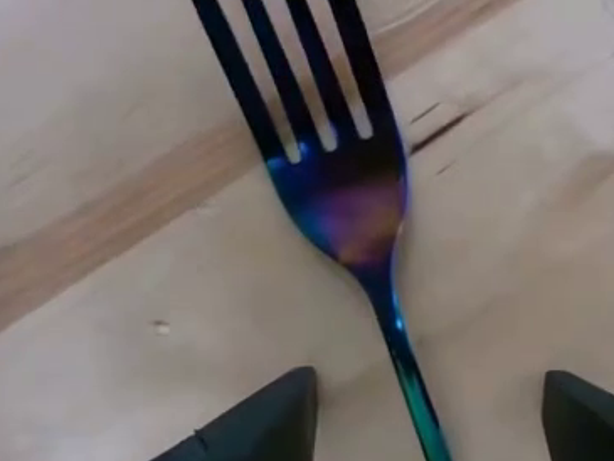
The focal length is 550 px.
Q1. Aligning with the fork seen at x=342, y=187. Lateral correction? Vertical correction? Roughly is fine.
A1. 19 mm left; 41 mm up

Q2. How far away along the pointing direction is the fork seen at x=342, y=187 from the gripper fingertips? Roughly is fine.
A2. 5 mm

